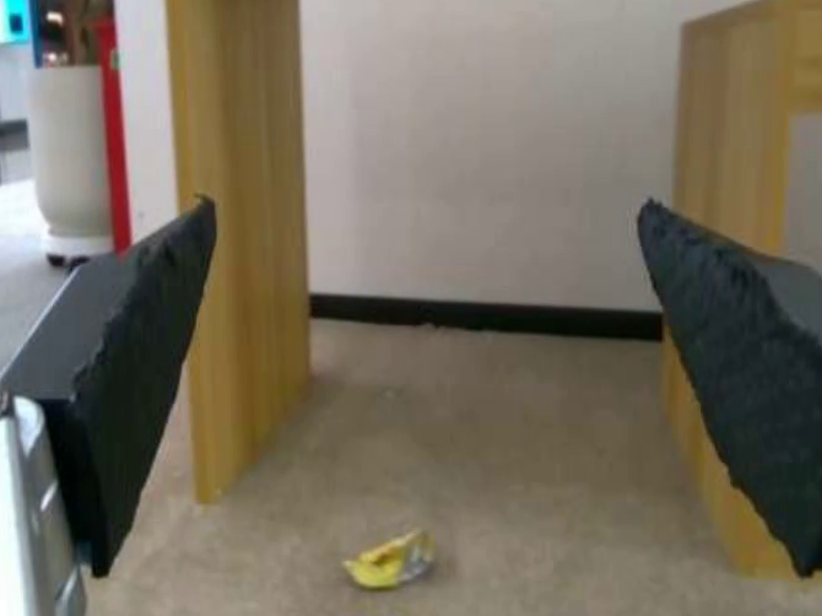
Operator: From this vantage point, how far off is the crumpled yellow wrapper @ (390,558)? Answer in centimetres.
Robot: 73.9 cm.
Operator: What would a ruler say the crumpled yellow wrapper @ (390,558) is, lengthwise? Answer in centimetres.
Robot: 11.0 cm.
